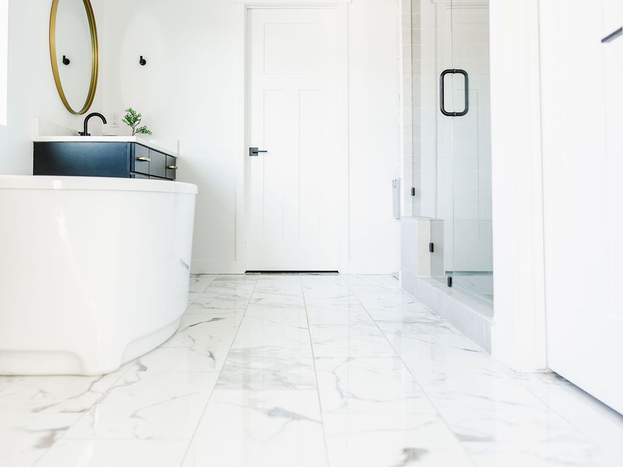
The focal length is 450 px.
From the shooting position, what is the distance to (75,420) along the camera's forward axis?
1029 millimetres

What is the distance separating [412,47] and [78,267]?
241 cm

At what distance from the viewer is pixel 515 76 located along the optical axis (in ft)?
4.33

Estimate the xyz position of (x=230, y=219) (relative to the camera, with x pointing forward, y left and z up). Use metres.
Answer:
(3.43, 0.61, 0.10)

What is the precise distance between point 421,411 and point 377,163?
2.57 m

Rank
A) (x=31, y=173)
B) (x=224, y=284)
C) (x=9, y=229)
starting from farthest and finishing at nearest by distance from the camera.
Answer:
(x=224, y=284), (x=31, y=173), (x=9, y=229)

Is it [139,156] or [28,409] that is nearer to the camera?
[28,409]

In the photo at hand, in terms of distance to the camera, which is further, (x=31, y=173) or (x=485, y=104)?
(x=31, y=173)

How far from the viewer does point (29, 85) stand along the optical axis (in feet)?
7.98

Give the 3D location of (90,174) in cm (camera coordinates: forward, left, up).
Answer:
(248, 120, 32)

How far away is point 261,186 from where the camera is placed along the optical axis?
3.47 metres

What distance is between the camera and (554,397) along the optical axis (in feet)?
3.68

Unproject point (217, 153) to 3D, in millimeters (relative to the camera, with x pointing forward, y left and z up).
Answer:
(3392, 706, 600)

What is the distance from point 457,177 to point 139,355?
1.51 metres

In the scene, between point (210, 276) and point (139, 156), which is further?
point (210, 276)

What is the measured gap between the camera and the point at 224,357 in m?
1.48

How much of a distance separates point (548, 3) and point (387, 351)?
117 centimetres

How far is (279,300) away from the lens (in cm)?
242

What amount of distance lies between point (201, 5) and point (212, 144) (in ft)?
3.42

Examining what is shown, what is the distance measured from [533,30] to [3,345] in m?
1.78

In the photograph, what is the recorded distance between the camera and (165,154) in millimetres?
3083

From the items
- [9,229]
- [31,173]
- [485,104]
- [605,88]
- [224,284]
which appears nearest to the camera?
[605,88]

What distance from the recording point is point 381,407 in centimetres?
107
